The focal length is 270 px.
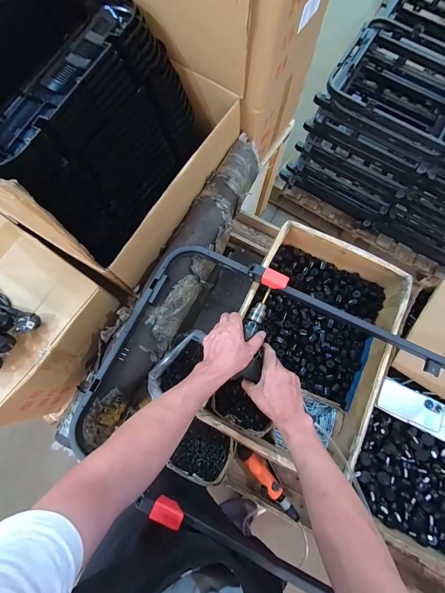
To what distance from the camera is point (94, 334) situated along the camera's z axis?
25.24 inches

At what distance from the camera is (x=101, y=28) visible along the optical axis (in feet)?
1.96

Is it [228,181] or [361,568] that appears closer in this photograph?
[361,568]

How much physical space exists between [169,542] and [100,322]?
44.2 cm

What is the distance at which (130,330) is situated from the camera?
0.57 metres

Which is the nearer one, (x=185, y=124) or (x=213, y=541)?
(x=213, y=541)

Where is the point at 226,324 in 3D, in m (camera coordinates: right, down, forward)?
(0.007, 0.056, 0.548)

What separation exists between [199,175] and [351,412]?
2.226 ft

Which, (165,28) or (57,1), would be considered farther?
(165,28)

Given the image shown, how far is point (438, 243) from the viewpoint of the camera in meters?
1.41

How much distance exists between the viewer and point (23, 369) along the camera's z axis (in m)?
0.52

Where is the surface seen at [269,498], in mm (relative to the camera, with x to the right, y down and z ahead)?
(120, 521, 701)

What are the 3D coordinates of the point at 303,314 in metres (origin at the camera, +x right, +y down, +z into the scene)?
(0.225, 0.049, 0.753)

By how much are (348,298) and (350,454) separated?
38.2 cm

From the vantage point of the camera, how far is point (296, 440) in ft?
1.52

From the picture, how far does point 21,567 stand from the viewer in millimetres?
239

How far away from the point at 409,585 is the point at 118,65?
1381mm

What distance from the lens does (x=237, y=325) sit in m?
0.54

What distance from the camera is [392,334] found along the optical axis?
2.052 feet

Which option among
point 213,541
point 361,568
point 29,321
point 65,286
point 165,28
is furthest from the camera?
point 165,28

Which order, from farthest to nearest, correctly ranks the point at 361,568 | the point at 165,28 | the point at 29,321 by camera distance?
the point at 165,28 > the point at 29,321 > the point at 361,568

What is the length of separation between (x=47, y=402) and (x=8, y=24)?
2.513 ft

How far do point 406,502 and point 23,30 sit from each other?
1.27 metres
